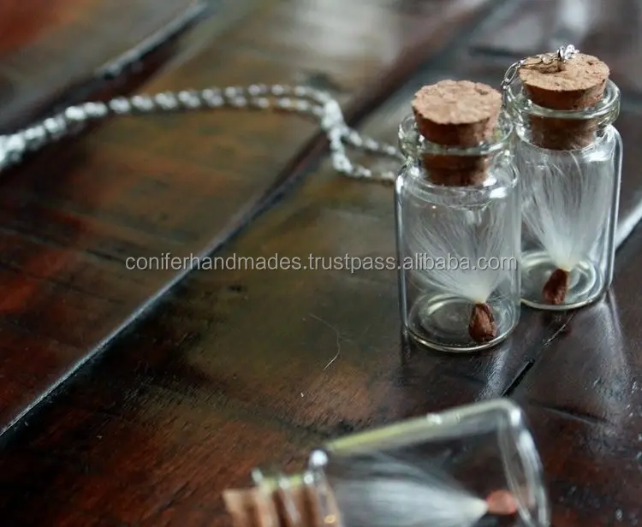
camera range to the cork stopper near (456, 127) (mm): 219
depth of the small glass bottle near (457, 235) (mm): 239
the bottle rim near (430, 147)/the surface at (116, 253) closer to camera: bottle rim near (430, 147)
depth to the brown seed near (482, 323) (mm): 238
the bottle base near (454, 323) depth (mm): 243
